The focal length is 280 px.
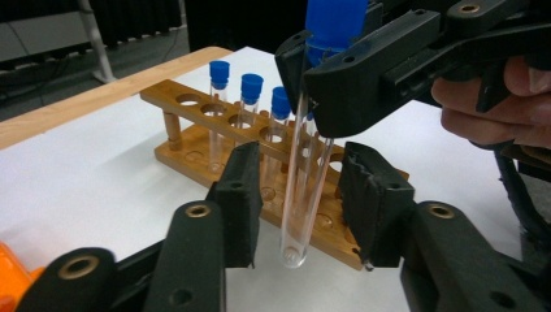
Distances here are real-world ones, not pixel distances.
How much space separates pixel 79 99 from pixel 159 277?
49.0 centimetres

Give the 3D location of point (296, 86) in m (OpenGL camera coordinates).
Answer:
(0.007, 0.023, -0.093)

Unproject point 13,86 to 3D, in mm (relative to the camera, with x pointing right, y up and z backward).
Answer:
(-1488, 399, -1593)

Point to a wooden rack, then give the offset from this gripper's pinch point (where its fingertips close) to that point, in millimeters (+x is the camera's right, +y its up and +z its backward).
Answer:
(170, 98), offset (-105, 61, -143)

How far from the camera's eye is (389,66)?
0.245 feet

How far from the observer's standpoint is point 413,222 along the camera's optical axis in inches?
2.67

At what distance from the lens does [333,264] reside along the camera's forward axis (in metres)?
0.24

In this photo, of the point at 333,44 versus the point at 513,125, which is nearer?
the point at 333,44

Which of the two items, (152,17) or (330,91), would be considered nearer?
(330,91)

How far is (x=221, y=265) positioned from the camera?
0.182 ft

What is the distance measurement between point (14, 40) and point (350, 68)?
1.79m

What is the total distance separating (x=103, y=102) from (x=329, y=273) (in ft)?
1.36

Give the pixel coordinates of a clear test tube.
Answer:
(299,195)

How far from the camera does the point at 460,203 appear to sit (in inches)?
11.88

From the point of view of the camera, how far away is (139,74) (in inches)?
20.28

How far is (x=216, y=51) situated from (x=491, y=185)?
1.816 feet

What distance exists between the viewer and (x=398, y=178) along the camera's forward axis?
0.248 feet

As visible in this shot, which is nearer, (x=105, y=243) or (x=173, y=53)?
(x=105, y=243)

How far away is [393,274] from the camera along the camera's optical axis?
0.23m
